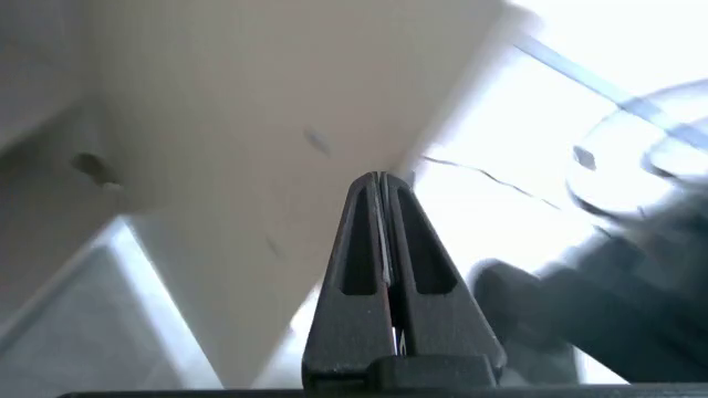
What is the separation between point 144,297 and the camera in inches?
26.63

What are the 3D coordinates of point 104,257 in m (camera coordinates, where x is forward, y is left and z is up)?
(0.677, 0.473, -0.103)

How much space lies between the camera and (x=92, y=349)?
0.600 metres

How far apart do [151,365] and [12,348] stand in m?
0.200

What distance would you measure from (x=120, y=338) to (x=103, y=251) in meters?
0.171

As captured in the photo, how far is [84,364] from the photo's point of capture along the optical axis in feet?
1.925

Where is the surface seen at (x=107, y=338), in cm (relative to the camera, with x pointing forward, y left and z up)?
(61.7, 42.6, -23.7)

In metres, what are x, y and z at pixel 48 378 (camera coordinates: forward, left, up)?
(0.560, 0.482, -0.278)

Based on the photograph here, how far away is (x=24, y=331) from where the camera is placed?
0.575 metres

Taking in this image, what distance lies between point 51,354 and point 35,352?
0.021 meters

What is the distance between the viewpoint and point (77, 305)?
0.621 meters

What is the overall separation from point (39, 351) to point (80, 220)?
0.712 ft

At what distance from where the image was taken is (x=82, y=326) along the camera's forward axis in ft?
1.999

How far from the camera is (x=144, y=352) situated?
63.4cm

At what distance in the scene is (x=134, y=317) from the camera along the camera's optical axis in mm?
650

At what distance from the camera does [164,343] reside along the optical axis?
25.88 inches
